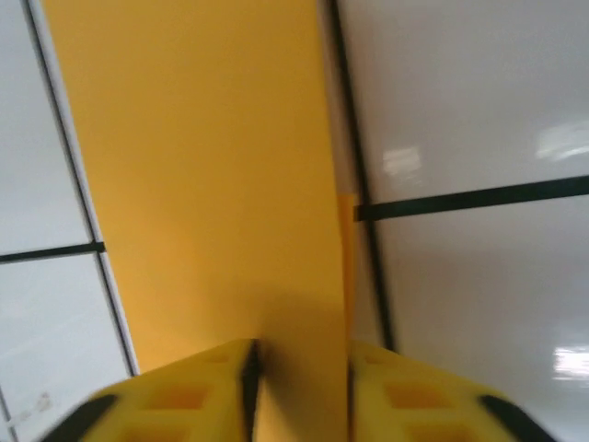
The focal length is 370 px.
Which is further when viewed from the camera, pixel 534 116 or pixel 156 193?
pixel 156 193

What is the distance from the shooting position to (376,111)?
0.085m

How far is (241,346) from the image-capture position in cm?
8.4

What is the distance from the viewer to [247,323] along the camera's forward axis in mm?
101

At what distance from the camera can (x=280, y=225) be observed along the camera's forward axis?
0.300 ft

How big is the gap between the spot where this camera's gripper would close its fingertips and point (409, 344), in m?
0.029

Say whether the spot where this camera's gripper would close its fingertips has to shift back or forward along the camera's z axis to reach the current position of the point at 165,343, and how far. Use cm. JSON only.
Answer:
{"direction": "forward", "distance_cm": 3.1}

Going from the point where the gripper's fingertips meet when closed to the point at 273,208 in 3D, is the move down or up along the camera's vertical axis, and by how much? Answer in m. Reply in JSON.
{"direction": "up", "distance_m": 0.038}

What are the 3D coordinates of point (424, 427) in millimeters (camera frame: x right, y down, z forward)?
(21, 32, 57)

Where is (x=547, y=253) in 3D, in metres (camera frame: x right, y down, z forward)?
(0.055, 0.007, 0.078)

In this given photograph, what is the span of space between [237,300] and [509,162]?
2.95 inches

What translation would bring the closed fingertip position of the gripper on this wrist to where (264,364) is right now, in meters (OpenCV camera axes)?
(-0.009, 0.005, 0.006)

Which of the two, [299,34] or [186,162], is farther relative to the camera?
[186,162]

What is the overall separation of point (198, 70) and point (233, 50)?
12 mm

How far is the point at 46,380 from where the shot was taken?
16.5cm

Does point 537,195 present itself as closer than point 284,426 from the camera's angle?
Yes

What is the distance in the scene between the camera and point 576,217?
74mm

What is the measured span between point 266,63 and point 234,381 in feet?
0.227

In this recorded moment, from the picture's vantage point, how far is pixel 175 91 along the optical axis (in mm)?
98

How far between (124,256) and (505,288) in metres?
0.115

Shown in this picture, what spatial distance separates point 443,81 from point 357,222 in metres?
0.037

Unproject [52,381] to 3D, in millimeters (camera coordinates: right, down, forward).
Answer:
(-109, 72, 163)

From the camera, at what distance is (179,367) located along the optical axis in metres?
0.074

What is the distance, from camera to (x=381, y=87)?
83 mm
